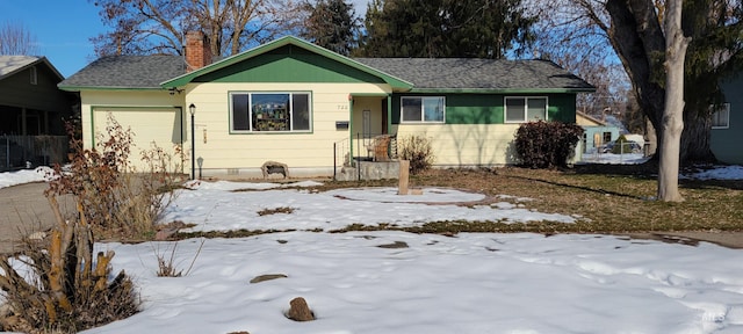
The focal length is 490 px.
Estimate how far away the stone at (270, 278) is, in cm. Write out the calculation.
Endpoints: (249, 281), (286, 275)
Actual size ≈ 32.4 cm
Apparent size = sqrt((286 - 249)^2 + (281 - 275)^2) = 37 px
Depth = focal length * actual size / apparent size = 490 * 32.4 / 37 = 429.1 cm
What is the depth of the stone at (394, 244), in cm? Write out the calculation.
Endpoints: (376, 245), (407, 244)
Actual size ≈ 36.3 cm
Apparent size = sqrt((407 - 376)^2 + (245 - 244)^2) = 31 px
Depth = focal length * actual size / apparent size = 490 * 36.3 / 31 = 573.8 cm
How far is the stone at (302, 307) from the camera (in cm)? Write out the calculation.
Endpoints: (286, 314), (315, 314)
Actual size ≈ 19.3 cm
Apparent size = 315 - 286 = 29 px
Depth = focal length * actual size / apparent size = 490 * 19.3 / 29 = 326.1 cm
